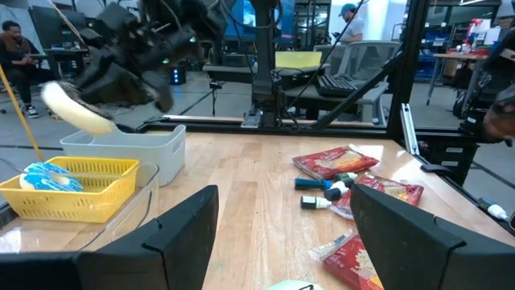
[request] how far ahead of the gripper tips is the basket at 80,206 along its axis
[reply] I'd say 215 mm.
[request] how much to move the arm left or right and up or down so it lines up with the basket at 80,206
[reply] You'd go 262 mm to the left and 146 mm down.
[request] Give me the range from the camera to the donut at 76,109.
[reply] It's roughly 322 mm from the lens.
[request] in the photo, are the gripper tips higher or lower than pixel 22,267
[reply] In the photo, the gripper tips appear higher than pixel 22,267.
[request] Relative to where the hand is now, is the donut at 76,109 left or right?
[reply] That's left.
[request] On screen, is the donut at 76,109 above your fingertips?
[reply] Yes.
